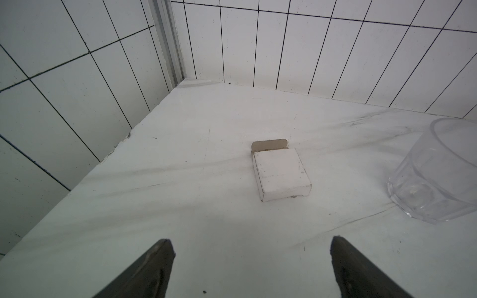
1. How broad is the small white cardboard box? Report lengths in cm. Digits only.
6.1
